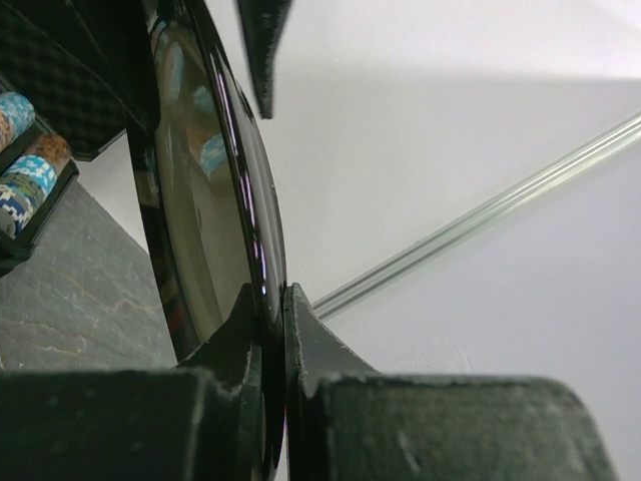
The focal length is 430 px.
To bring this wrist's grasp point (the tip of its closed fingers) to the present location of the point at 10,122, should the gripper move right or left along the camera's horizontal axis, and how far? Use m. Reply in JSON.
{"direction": "left", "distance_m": 0.266}

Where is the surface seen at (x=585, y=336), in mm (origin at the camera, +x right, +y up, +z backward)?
(424, -154, -733)

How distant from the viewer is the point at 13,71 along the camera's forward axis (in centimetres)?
43.8

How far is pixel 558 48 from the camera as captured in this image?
26.85 inches

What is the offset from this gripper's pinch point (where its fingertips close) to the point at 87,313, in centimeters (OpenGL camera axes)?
(-23.1, -6.0, -28.8)

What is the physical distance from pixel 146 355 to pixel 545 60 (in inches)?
27.83

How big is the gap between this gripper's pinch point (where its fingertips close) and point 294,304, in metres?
0.031

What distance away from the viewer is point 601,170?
2.485 feet

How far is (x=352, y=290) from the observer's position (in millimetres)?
783

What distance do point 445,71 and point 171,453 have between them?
709 millimetres

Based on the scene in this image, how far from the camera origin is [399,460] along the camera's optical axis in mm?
31

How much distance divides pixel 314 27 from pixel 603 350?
664mm

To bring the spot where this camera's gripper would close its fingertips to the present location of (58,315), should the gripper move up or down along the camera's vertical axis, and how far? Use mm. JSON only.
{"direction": "down", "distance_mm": 55}

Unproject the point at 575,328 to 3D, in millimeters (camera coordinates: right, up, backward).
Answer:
(410, -142, -737)

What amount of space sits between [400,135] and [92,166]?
45.8 cm

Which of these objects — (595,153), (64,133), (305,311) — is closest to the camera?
(305,311)

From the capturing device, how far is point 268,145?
25.38 inches

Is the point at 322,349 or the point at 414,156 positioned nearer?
the point at 322,349

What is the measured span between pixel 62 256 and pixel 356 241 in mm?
461

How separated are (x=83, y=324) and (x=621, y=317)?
78.3 cm

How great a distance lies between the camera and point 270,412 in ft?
0.337

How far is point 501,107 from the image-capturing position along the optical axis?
70.5 cm

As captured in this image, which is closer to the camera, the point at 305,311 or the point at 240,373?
the point at 240,373

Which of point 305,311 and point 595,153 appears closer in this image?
point 305,311

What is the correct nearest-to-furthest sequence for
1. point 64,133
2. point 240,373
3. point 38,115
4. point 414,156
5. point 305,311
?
point 240,373, point 305,311, point 38,115, point 64,133, point 414,156

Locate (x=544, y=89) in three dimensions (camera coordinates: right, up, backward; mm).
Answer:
(347, 236, -707)

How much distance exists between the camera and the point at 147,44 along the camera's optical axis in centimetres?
12.9
